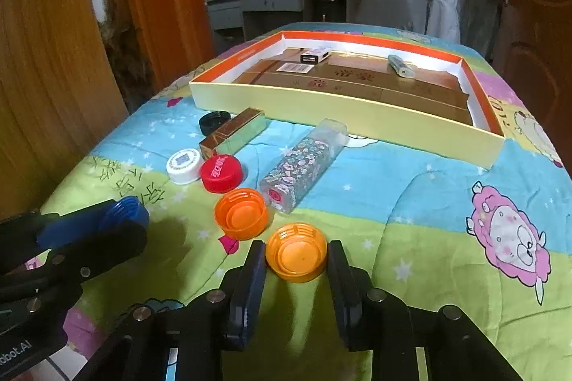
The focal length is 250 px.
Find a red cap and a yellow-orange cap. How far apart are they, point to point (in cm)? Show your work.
Red cap: pixel (223, 172), depth ~ 16.4 cm
Yellow-orange cap: pixel (296, 257), depth ~ 11.7 cm
Offset across the image ~ 6.6 cm
Depth offset = 16.4 - 11.7 = 4.7 cm
Total distance = sqrt(offset across the image**2 + depth offset**2) = sqrt(6.6**2 + 4.7**2) = 8.1 cm
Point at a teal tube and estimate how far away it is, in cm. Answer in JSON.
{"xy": [401, 67], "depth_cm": 26.7}
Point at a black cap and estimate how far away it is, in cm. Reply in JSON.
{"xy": [214, 120], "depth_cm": 21.4}
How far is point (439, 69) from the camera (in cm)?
30.5
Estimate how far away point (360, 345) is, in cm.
6.6
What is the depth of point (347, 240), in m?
0.134
